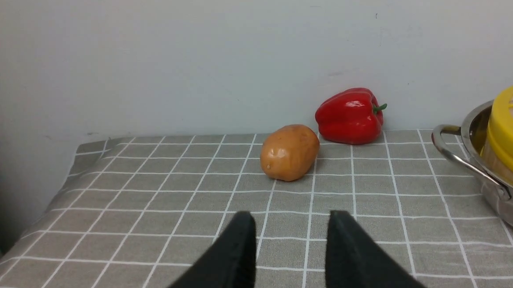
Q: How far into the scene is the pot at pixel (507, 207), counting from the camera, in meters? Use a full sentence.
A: The depth of the pot at pixel (507, 207) is 0.371 m.
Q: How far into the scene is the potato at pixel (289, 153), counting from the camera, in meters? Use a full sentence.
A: The depth of the potato at pixel (289, 153) is 0.462 m.
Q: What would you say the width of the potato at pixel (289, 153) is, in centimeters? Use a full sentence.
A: Measured across, the potato at pixel (289, 153) comes to 6.8 cm.
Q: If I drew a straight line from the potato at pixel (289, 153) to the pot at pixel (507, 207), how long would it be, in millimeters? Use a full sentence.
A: The actual distance between the potato at pixel (289, 153) and the pot at pixel (507, 207) is close to 225 mm.
